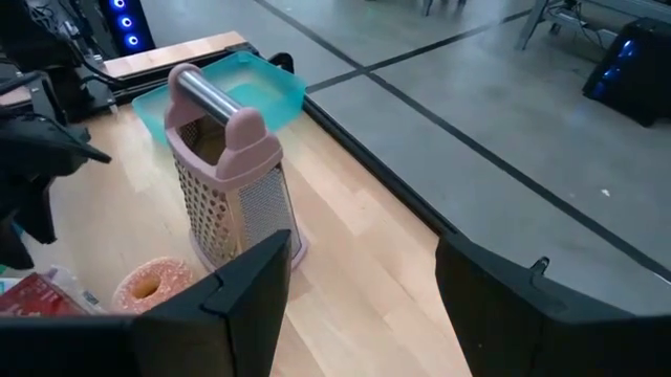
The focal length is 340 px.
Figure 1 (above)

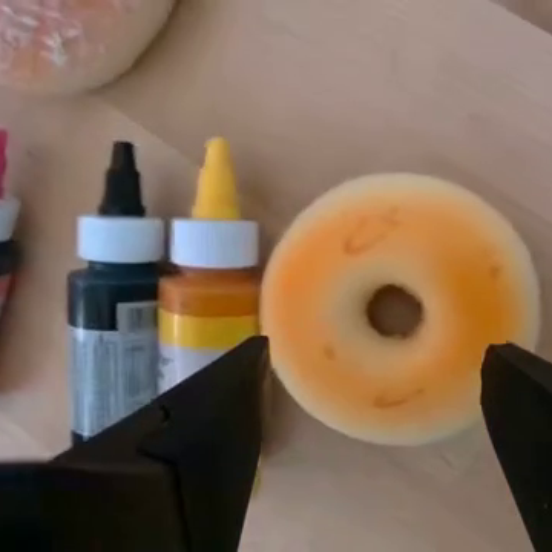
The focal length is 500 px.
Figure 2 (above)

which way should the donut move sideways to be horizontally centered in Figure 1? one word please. right
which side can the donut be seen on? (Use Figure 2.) right
